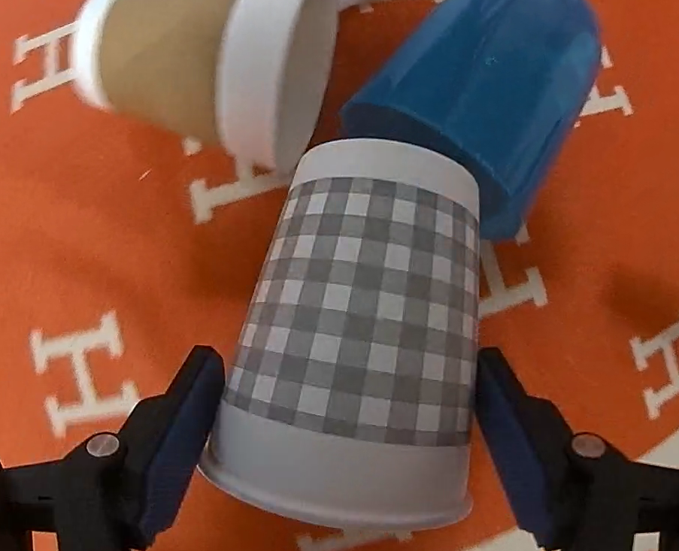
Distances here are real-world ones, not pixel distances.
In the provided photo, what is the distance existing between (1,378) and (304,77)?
0.18 metres

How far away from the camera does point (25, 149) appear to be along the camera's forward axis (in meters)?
0.17

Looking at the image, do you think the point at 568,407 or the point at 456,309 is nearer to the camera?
the point at 456,309

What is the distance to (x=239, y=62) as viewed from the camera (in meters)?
0.12

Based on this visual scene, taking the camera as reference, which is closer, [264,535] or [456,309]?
[456,309]

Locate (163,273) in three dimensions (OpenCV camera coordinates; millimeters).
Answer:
(-69, 0, 173)

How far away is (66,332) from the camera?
0.551 ft

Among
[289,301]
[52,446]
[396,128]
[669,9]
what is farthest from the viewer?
[669,9]

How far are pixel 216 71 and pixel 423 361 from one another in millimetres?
97

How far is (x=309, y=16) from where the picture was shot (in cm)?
13.0

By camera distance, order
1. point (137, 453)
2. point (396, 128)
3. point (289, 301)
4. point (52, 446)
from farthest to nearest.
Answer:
point (52, 446) > point (396, 128) > point (289, 301) > point (137, 453)

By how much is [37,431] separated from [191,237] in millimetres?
113

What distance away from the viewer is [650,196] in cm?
19.5

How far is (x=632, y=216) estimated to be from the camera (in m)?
0.19

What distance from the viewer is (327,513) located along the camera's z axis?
0.269 ft

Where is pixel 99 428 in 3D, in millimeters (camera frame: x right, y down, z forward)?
(-99, 66, 166)

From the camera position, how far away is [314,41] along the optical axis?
14.9cm

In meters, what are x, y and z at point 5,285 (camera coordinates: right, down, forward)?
(-0.148, 0.008, 0.166)

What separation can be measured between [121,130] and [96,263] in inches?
2.27

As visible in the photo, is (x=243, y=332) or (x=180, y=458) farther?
(x=243, y=332)

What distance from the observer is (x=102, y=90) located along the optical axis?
140 mm

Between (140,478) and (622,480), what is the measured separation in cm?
8.5

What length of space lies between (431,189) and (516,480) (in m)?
0.07
